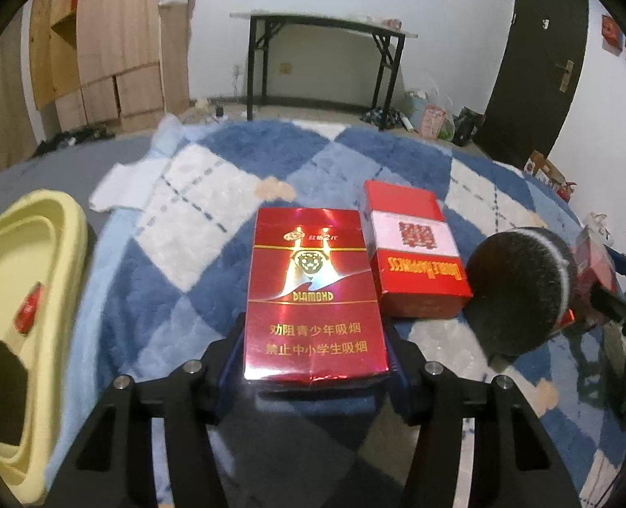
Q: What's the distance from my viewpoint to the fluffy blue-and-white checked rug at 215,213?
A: Approx. 17 cm.
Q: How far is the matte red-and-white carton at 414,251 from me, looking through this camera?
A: Approx. 13 cm.
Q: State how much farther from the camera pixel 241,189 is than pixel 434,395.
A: Approx. 13 cm.
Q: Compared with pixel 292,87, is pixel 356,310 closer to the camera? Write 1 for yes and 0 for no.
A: 1
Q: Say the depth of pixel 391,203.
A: Approx. 16 cm.
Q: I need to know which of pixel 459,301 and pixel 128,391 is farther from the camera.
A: Pixel 459,301.
